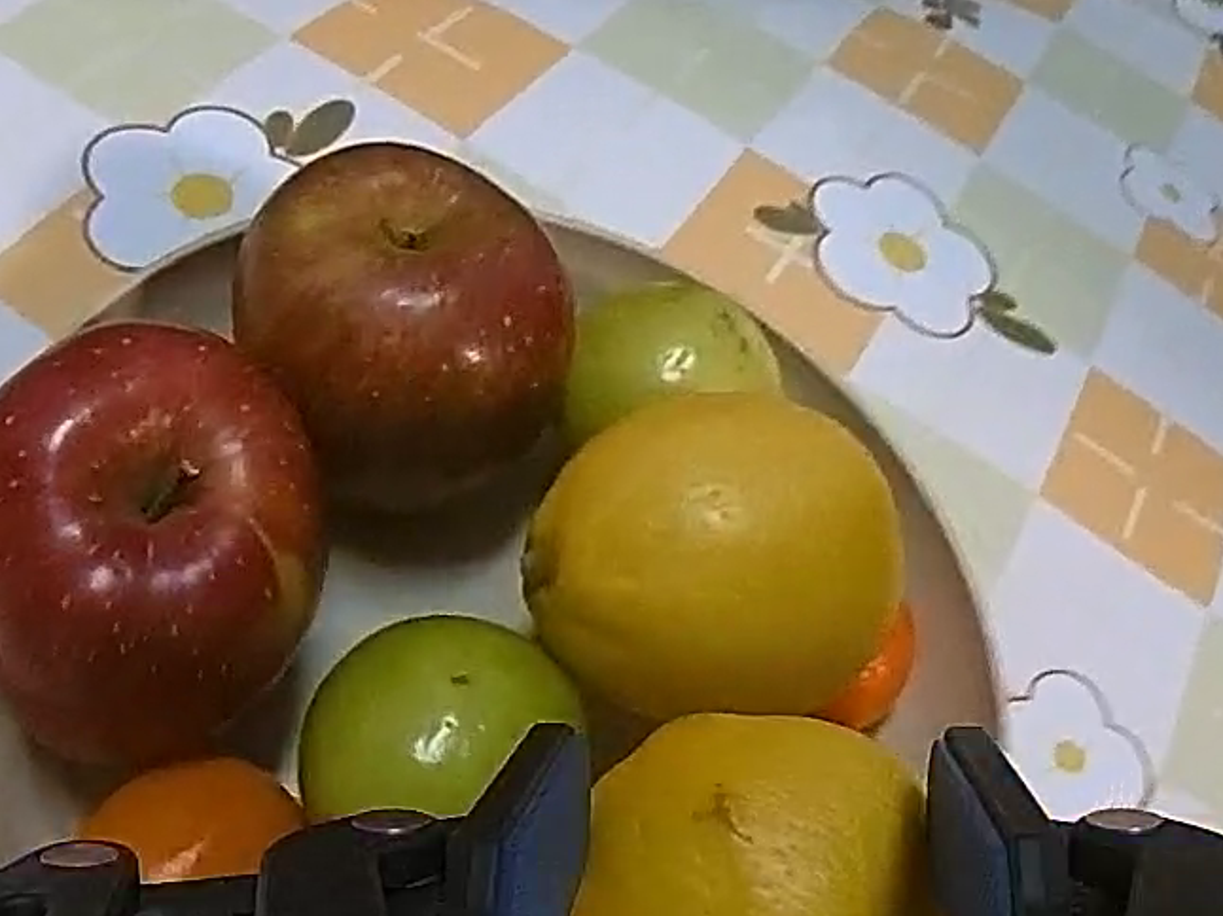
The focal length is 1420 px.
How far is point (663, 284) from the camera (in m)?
0.277
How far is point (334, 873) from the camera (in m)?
0.095
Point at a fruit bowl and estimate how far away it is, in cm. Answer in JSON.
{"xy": [17, 792], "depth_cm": 19.9}
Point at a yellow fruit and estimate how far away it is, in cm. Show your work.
Pixel: (710, 553)
Endpoints: (524, 562), (902, 547)
Span in pixels = sqrt((902 - 524)^2 + (562 - 547)^2) = 378 px
Physical span ≈ 6.2 cm
Depth = focal length * physical span / span in pixels = 1420 * 6.2 / 378 = 23.3 cm
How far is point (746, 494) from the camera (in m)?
0.219
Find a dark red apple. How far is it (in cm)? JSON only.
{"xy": [133, 519], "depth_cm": 19.1}
